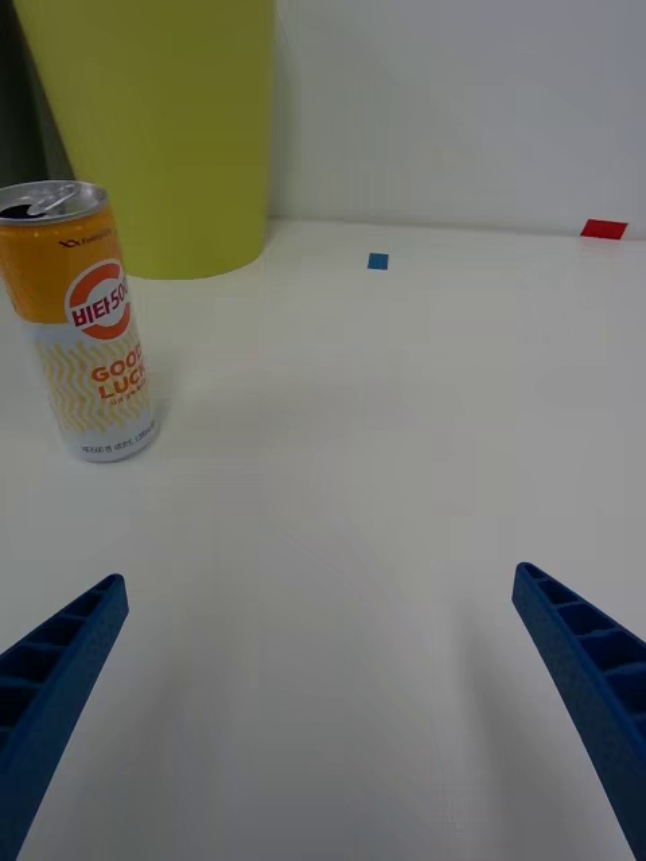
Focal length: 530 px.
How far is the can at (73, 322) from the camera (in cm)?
25.3
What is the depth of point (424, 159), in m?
0.543
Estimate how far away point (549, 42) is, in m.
0.472
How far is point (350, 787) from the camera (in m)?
0.173
